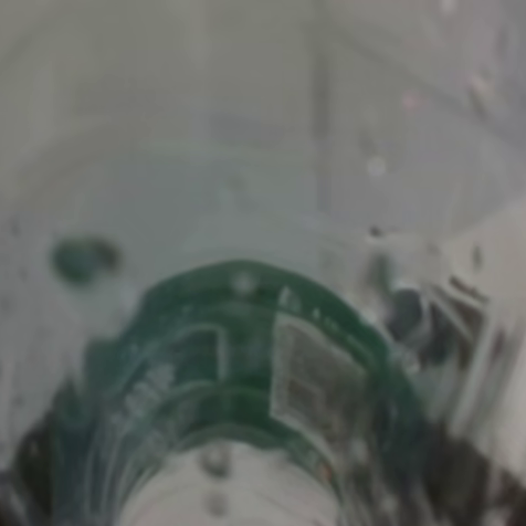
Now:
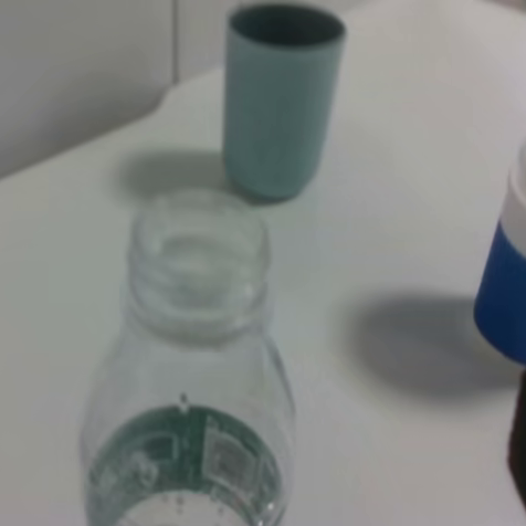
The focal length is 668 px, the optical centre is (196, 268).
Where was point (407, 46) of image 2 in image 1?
out of view
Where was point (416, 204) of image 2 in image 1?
out of view
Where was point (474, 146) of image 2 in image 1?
out of view
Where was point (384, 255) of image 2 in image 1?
out of view
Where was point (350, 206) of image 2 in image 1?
out of view
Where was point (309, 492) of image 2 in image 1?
out of view
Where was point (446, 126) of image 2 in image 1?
out of view
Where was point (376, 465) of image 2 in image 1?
out of view
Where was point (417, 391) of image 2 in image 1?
out of view
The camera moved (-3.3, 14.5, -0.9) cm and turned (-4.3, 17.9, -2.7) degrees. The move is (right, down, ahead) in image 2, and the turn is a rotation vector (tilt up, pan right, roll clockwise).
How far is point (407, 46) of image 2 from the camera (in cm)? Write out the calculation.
In image 1: out of view, so can't triangulate
Depth ≈ 69.8 cm
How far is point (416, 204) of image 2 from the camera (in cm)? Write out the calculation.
In image 1: out of view, so can't triangulate
Depth ≈ 48.3 cm
